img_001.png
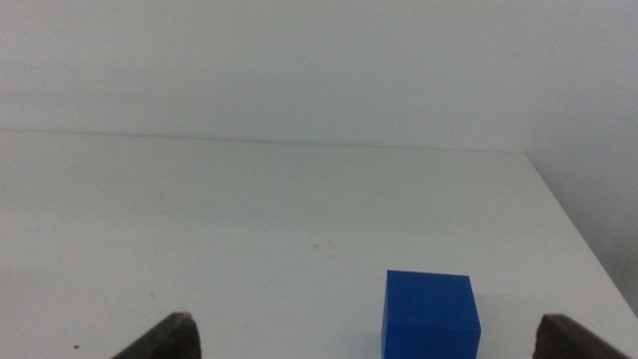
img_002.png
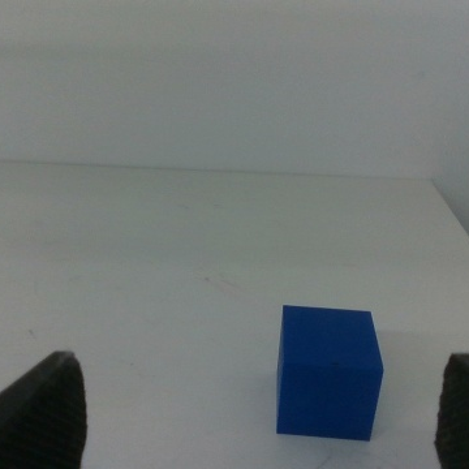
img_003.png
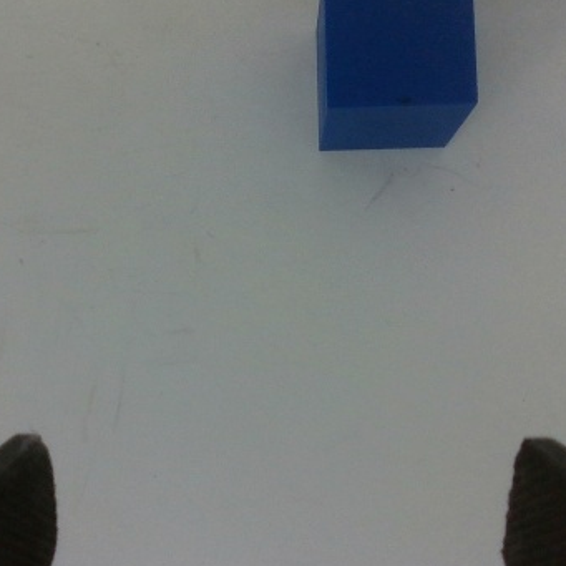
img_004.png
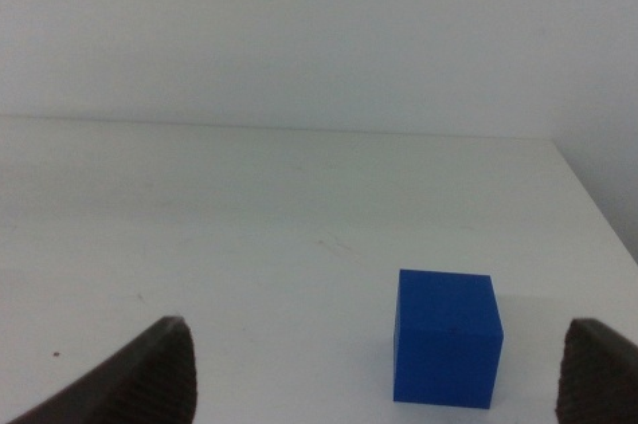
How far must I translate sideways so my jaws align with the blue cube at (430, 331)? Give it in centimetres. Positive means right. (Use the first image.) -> 4.1
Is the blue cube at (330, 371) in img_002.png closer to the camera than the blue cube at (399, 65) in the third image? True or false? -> false
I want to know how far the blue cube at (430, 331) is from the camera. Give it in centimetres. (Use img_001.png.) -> 28.6
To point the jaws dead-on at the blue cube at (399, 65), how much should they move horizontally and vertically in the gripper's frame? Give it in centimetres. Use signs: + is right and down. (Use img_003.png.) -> 4.5, -5.6
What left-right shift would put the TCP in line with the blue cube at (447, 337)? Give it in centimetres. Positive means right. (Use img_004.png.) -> 4.1
